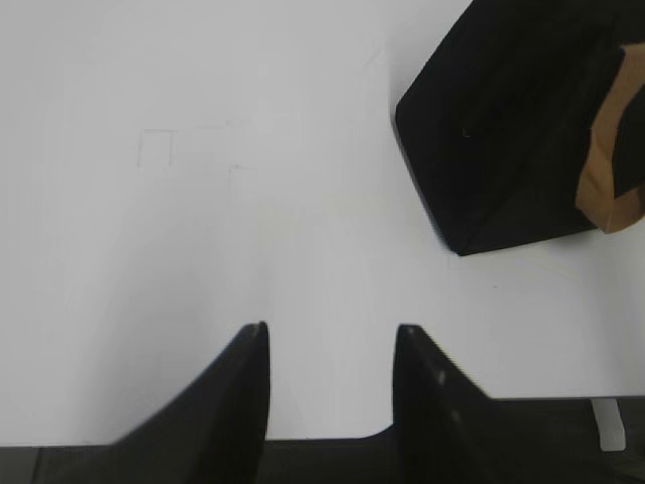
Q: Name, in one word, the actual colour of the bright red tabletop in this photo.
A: White
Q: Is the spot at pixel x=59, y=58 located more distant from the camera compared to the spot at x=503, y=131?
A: Yes.
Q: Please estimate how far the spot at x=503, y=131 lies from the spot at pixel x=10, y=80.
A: 42.4 cm.
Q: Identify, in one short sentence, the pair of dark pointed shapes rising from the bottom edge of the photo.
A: They are the fingers of the gripper.
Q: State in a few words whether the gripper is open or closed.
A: It is open.
